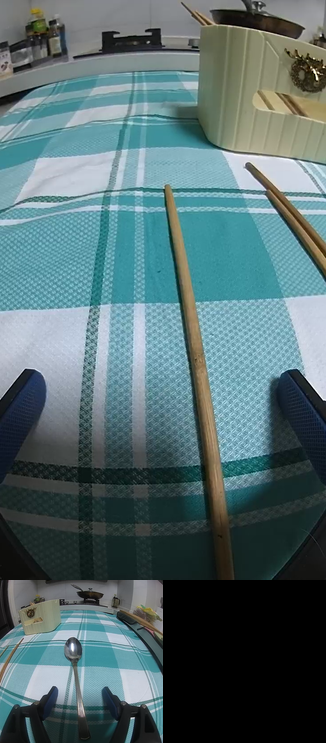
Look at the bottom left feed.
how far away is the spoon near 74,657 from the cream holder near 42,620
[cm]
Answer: Roughly 20.2 centimeters.
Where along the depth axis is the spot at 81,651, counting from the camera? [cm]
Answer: Around 16.4 centimeters.
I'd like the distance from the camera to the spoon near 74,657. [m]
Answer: Depth: 0.155 meters.
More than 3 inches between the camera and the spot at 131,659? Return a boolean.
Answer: True
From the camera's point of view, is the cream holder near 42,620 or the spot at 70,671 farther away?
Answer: The cream holder near 42,620 is further.
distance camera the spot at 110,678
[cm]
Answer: Depth: 13.2 centimeters.
